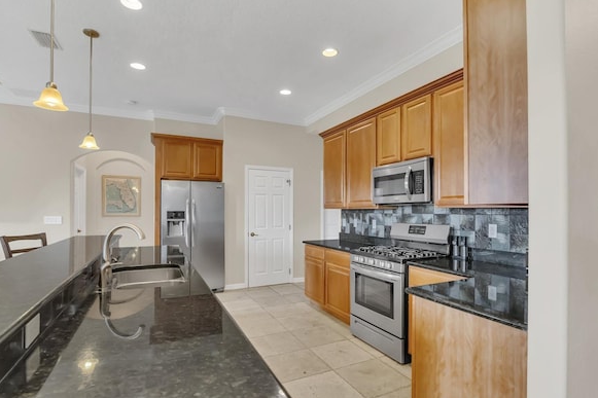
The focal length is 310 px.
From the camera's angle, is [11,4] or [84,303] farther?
[11,4]

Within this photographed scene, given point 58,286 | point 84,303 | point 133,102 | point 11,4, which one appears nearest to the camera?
point 58,286

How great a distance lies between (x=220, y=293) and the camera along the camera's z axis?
4.79 m

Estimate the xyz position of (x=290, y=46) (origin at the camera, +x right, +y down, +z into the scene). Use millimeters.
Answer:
(-77, -1482, 3066)

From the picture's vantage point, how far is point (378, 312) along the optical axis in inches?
111

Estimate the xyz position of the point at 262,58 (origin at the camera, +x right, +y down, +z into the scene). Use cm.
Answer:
(-37, -148, 331)

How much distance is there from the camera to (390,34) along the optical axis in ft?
9.20

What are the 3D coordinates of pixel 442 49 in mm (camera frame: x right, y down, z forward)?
(1335, -1390, 2889)

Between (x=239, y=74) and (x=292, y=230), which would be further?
(x=292, y=230)

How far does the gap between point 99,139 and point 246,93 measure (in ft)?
8.38

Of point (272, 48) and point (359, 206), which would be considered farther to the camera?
point (359, 206)

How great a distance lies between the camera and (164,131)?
5.15 metres

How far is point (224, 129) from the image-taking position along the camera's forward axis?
499 cm

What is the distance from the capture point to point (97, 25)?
2.75 metres

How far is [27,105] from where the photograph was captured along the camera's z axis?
4614 millimetres

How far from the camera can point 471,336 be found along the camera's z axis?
132 cm

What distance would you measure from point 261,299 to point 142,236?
309 cm

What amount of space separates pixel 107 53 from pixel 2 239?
6.83 ft

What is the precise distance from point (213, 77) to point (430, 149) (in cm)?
262

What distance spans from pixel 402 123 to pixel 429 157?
52 cm

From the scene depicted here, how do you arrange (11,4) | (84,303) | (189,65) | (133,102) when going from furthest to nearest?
(133,102)
(189,65)
(11,4)
(84,303)

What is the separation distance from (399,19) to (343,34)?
50 cm

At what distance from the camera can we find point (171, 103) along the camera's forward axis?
4723 millimetres
